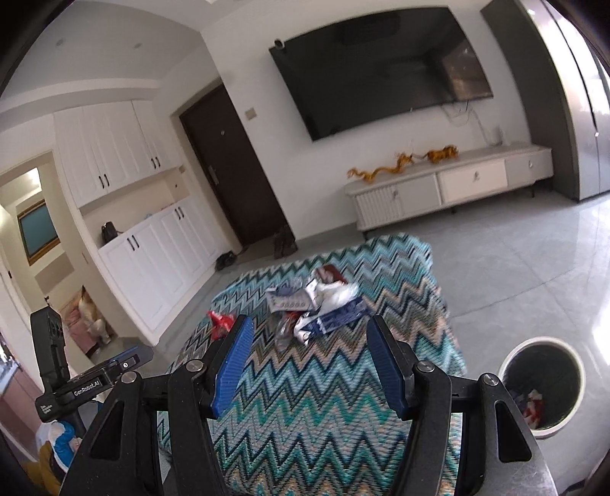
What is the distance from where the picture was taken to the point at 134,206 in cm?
191.9

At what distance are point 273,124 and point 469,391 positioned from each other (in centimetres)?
196.0

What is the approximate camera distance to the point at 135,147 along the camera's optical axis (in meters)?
1.741

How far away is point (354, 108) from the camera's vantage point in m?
1.417

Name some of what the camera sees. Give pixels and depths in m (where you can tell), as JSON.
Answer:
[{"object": "round white bin", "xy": [541, 385]}, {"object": "red wrapper", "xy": [221, 322], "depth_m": 0.489}]

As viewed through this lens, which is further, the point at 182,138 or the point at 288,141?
the point at 182,138

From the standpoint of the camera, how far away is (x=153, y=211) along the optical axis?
217.0 centimetres

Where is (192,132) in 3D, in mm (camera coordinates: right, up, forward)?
(-1452, 1581, 2351)

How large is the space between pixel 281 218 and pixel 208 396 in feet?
8.804

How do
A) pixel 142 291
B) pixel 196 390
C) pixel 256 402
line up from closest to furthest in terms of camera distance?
pixel 196 390
pixel 256 402
pixel 142 291

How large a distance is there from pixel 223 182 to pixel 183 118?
1061 mm

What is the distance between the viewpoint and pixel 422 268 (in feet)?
1.459

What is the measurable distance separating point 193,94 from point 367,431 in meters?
2.953

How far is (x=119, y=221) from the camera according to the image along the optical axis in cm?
172.8

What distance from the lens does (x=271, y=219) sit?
272.3 centimetres

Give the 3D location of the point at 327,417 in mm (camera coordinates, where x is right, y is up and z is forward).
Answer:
(23, -207, 259)

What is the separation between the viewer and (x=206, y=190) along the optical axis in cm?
260.2
